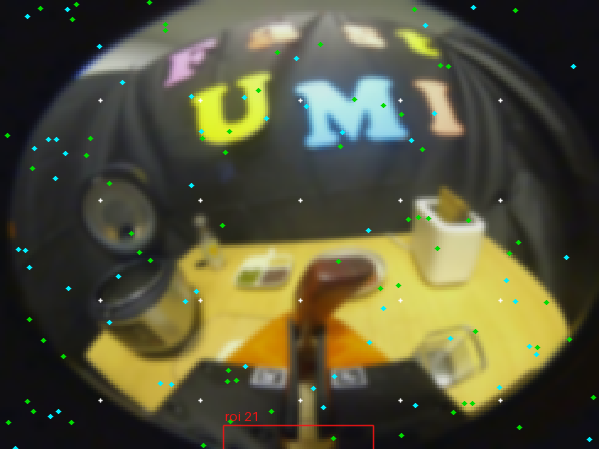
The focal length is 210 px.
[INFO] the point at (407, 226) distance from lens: 27 inches
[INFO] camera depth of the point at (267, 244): 30 inches
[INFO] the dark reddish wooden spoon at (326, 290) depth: 3 inches
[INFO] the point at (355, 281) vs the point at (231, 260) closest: The point at (355, 281)
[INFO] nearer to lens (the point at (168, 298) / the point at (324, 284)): The point at (324, 284)
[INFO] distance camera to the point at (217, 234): 31 inches
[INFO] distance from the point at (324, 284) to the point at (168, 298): 13 inches
